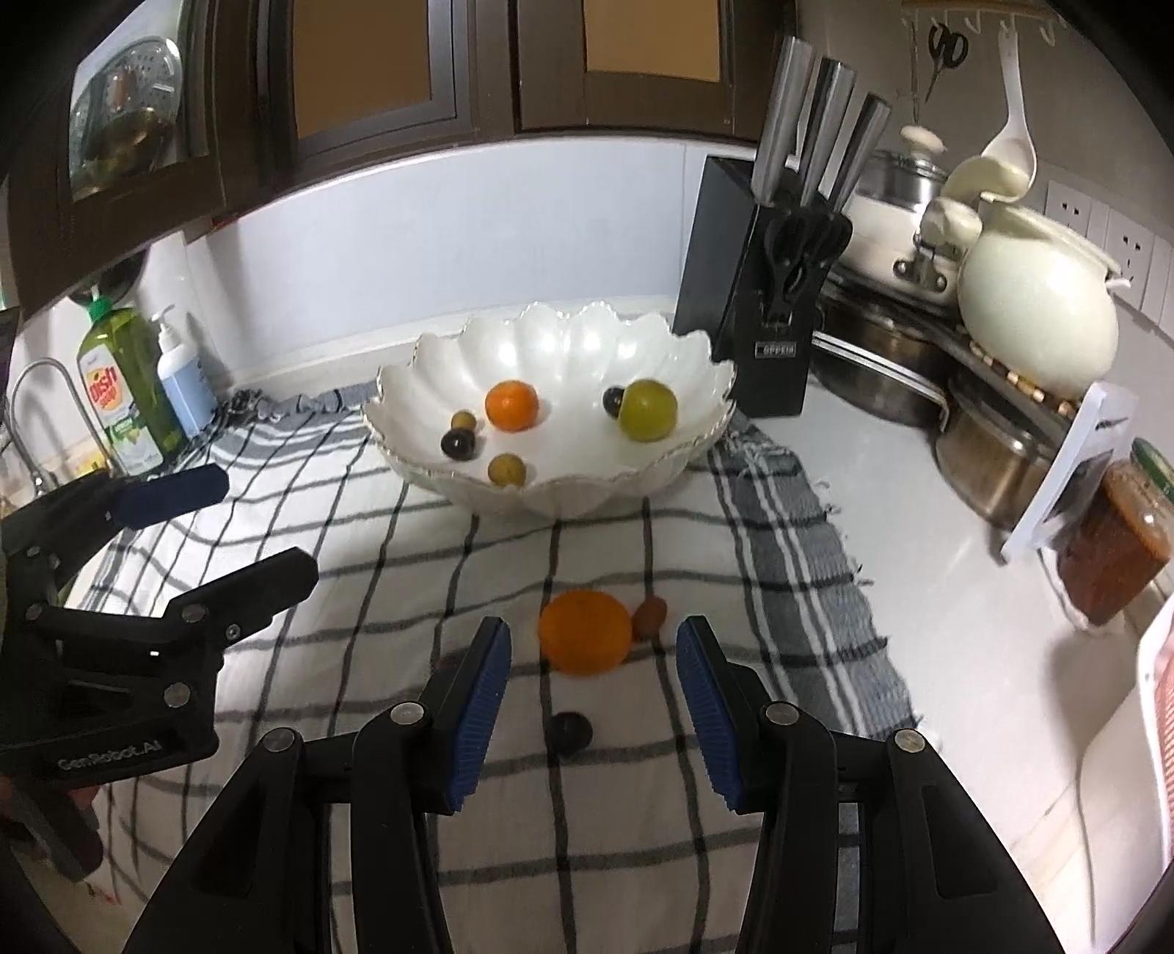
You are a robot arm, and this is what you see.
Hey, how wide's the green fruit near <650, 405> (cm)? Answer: 4.3 cm
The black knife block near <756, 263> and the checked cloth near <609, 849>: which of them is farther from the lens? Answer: the black knife block
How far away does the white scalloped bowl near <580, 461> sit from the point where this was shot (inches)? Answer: 13.4 in
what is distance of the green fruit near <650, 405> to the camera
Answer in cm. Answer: 32.9 cm
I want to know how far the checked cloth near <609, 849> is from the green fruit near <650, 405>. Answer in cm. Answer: 28.5 cm
